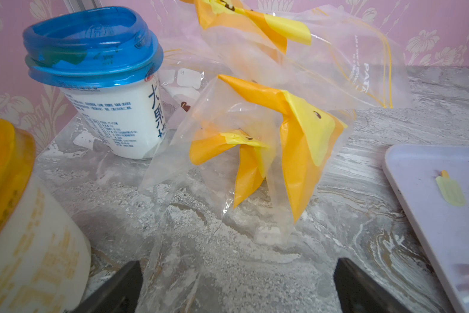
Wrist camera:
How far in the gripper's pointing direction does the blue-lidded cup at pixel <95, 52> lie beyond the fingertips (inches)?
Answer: approximately 3.6 in
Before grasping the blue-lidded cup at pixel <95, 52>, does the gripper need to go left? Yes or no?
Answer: yes
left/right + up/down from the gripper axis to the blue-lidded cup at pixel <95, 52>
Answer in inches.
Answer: 3.9 in left / 3.3 in up
